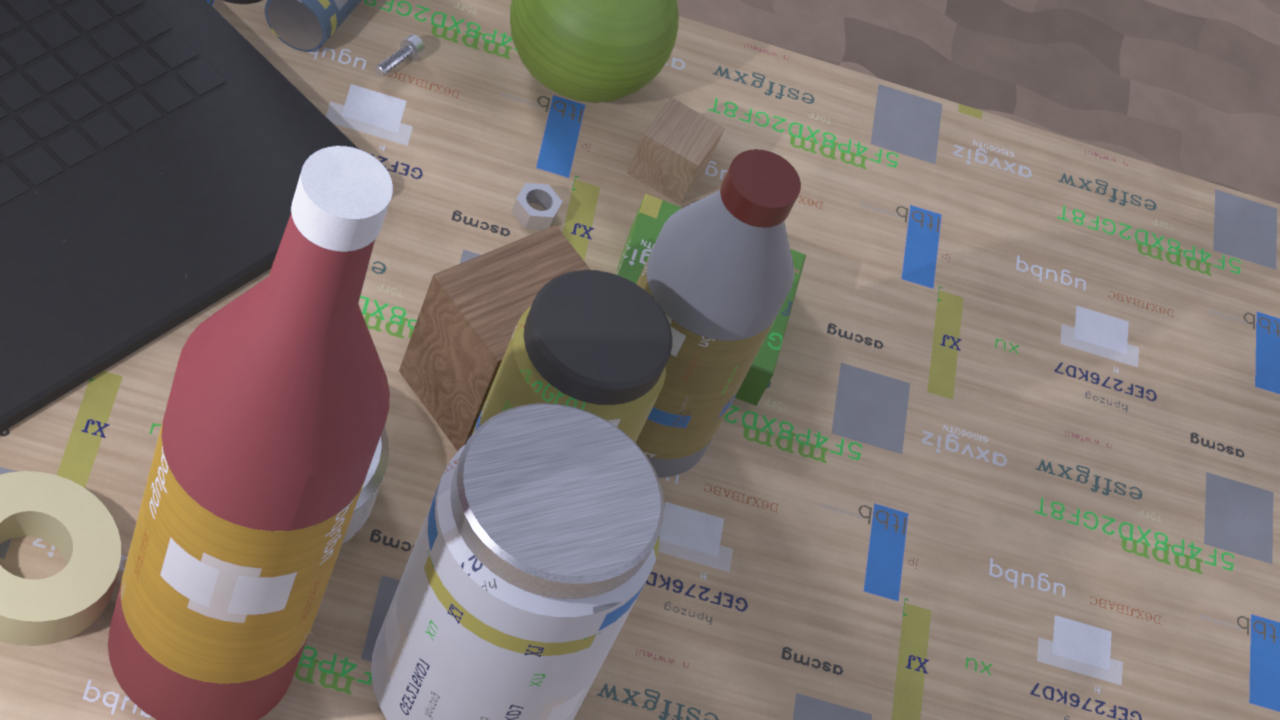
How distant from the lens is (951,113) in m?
1.461

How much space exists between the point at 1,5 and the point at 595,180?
0.285 m

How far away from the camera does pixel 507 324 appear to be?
1212 mm

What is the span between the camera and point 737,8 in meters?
2.383

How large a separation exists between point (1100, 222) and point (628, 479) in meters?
0.445

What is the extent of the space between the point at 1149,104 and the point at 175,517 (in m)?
1.557

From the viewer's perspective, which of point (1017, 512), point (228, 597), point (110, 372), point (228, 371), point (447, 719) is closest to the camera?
point (228, 371)

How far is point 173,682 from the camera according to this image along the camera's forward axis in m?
1.115

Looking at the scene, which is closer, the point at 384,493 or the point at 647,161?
the point at 384,493

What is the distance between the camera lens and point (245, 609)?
1.068 m

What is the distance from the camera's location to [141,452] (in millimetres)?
1210

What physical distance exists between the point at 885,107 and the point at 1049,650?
12.29 inches

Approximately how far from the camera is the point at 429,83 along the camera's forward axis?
1375 millimetres

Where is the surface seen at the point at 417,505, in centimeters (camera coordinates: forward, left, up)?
(123.3, 9.5, -6.2)

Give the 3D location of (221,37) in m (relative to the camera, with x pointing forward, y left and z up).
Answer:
(1.340, 0.194, 0.149)

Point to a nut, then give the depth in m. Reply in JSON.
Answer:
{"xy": [540, 198], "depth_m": 1.347}

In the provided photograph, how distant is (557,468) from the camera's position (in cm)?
107.8

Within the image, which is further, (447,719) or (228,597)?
(447,719)
